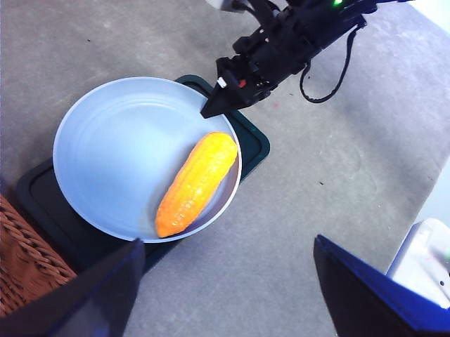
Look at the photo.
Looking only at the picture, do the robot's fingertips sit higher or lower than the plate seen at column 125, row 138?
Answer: lower
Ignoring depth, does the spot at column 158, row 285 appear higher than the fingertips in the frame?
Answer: no
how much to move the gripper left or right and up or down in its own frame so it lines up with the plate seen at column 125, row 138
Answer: 5.0 inches to the left, 1.2 inches down
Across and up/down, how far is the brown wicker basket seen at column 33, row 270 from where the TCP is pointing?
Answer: 6.6 inches to the left, 4.1 inches down
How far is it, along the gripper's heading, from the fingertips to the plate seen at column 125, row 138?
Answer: 10.5 inches
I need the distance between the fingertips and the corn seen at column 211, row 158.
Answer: 9.1 inches
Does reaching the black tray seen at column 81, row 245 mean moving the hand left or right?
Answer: left
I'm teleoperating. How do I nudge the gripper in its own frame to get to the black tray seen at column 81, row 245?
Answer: 5.9 inches to the left, 4.5 inches down, 6.8 inches forward
